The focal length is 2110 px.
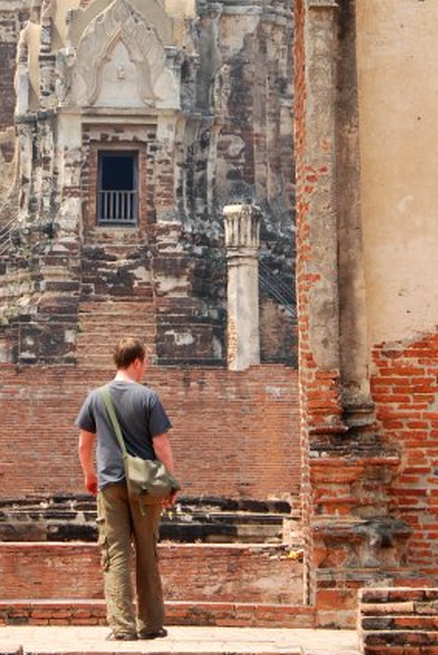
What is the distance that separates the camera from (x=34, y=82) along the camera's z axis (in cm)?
3442

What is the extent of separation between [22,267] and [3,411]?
22.6ft

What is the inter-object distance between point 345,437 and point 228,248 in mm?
22091

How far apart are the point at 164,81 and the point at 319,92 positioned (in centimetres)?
2273

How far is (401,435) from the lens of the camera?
11.7 m

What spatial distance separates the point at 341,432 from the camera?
11.5 metres

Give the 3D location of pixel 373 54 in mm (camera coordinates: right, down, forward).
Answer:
(882, -1550, 11960)

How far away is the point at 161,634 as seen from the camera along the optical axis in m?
9.69

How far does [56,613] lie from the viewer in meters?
11.7

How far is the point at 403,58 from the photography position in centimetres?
1195

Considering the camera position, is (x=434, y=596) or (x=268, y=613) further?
(x=268, y=613)

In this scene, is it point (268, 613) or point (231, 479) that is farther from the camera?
point (231, 479)

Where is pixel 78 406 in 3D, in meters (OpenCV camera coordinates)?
(-1.80, 1.01, 26.92)

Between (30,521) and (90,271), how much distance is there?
16622 mm

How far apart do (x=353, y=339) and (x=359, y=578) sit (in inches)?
53.0

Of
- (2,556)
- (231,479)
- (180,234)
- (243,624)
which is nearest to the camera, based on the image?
(243,624)

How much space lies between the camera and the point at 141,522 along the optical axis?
9716mm

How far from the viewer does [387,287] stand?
11.8 meters

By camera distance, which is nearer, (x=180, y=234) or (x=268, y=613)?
(x=268, y=613)

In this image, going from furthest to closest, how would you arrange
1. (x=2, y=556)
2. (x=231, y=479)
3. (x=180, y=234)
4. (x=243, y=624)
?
(x=180, y=234), (x=231, y=479), (x=2, y=556), (x=243, y=624)

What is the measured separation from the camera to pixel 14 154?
115 feet

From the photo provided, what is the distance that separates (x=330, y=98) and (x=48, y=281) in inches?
843

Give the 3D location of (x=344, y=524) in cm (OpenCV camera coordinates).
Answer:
(67, 105, 1133)
